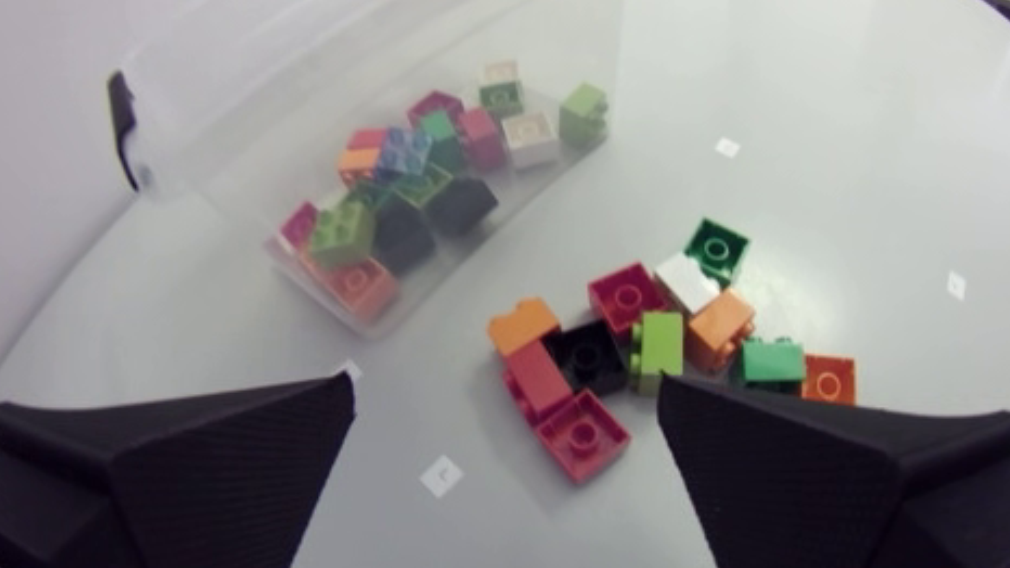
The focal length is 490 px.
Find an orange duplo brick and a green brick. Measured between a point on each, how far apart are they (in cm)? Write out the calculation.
Orange duplo brick: at (516, 328), depth ≈ 23.4 cm
Green brick: at (657, 332), depth ≈ 21.8 cm
Difference across the image ≈ 6.5 cm
Depth difference = 23.4 − 21.8 = 1.6 cm
Distance = √(difference across the image² + depth difference²) = √(6.5² + 1.6²) = 6.7 cm
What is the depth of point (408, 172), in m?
0.218
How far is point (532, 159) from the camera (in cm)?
28.9
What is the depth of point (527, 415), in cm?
21.8
